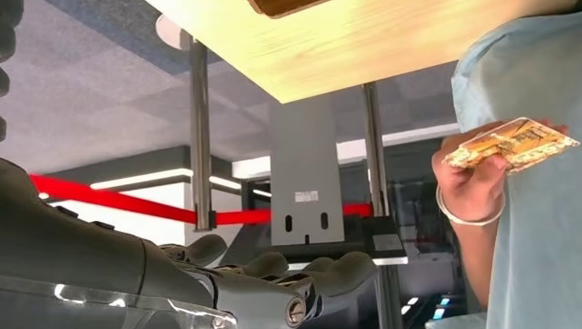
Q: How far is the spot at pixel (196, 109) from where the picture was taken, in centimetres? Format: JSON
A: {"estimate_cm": 146.2}
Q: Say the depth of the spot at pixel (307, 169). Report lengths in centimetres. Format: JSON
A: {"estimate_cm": 114.2}
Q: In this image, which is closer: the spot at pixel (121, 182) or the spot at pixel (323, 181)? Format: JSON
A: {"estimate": "spot at pixel (323, 181)"}
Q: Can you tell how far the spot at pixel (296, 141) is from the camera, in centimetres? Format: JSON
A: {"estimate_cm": 117.5}
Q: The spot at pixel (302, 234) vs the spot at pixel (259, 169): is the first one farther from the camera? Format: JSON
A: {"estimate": false}
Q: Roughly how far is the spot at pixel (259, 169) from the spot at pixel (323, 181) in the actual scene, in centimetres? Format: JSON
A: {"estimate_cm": 207.9}
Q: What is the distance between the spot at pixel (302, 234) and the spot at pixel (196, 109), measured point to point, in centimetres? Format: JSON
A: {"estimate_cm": 65.8}
